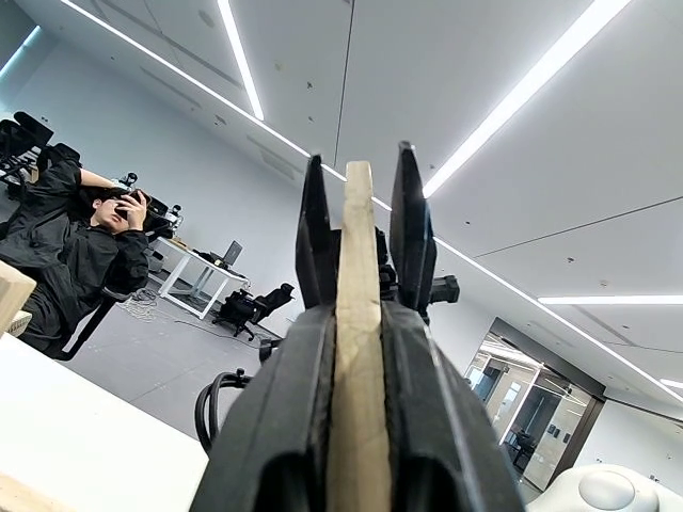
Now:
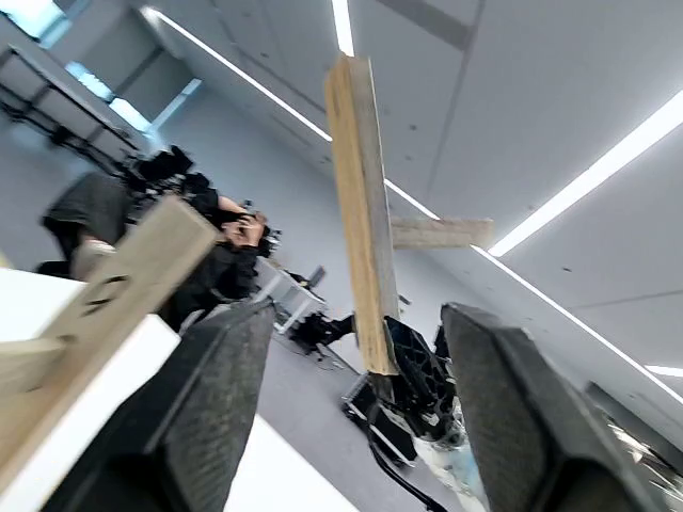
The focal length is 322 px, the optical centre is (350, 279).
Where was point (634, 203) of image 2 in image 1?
[513, 155]
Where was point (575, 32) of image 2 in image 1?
out of view
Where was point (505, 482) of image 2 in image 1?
on the gripper
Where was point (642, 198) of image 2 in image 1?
[520, 151]
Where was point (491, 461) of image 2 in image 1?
on the gripper
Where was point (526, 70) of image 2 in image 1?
[413, 26]
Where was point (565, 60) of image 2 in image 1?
[447, 16]
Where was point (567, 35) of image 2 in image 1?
out of view
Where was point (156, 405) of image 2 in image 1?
on the gripper
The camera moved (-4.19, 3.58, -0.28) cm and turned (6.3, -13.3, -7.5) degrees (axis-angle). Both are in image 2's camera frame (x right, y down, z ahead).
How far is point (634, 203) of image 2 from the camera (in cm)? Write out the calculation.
Same point in image 1: (513, 155)
Lens distortion: small
With the camera's turn undone = (513, 155) rotated by (-6.3, 13.3, 7.5) degrees = (629, 207)
Parallax in x = 629 - 634 = -5 px, too small to triangulate
Depth ≈ 199.8 cm
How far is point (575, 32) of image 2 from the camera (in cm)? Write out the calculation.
Same point in image 1: out of view, so can't triangulate
Depth ≈ 153.5 cm
